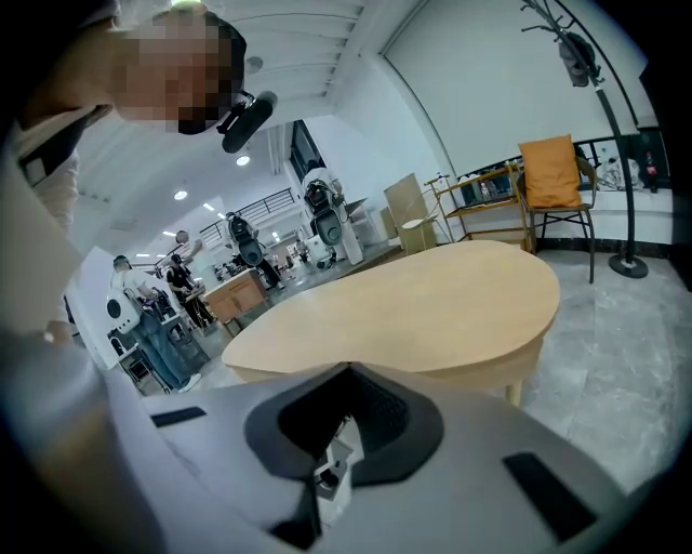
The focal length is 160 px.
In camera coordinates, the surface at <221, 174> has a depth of 4.75m.
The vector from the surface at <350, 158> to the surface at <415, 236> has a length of 1.72m.
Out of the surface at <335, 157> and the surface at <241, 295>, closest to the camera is the surface at <241, 295>.
